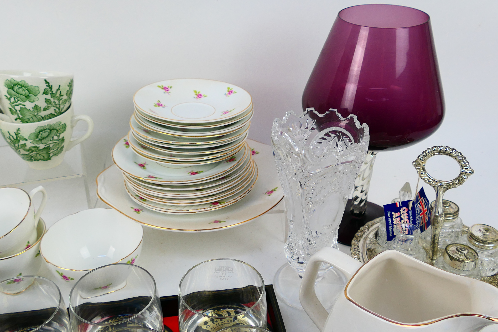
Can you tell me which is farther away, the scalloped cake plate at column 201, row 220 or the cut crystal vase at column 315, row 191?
the scalloped cake plate
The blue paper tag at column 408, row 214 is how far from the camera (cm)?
approx. 63.0 centimetres
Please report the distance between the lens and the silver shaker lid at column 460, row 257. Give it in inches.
approx. 22.4 inches
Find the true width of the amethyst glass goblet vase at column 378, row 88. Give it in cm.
approx. 15.4 centimetres
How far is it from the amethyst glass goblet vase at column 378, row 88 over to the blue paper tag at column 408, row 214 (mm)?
approx. 147 millimetres
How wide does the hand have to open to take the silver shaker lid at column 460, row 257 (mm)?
approx. 35 millimetres
